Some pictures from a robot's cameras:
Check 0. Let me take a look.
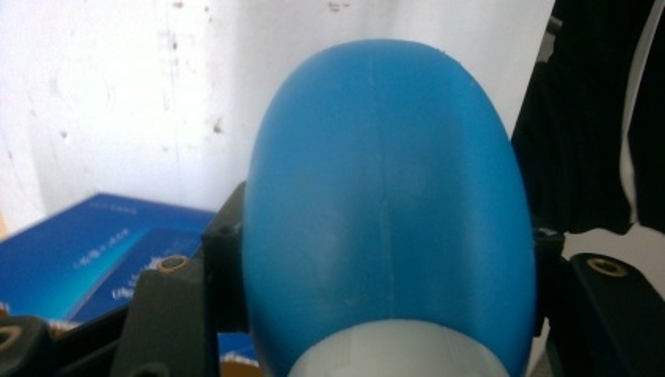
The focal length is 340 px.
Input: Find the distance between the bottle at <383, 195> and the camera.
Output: 0.067m
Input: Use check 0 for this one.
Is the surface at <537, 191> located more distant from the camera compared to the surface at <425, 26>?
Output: yes
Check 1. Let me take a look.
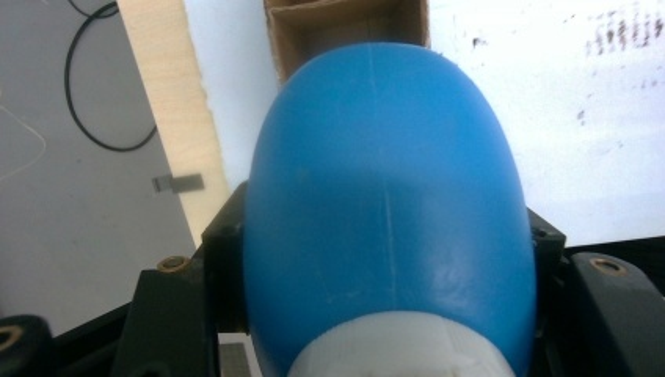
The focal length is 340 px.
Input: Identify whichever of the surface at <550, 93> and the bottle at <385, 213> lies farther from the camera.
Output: the surface at <550, 93>
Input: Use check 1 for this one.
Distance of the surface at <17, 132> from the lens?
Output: 1.109m
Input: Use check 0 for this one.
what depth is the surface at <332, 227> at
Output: 0.066m
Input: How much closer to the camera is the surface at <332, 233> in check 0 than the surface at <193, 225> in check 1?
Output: 0.398m
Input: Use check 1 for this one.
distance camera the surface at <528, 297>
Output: 0.069m
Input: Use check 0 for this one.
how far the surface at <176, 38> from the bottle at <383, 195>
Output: 0.285m
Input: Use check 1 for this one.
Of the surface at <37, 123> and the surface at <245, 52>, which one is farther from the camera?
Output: the surface at <37, 123>
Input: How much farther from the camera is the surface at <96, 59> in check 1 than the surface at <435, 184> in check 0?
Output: 0.958m
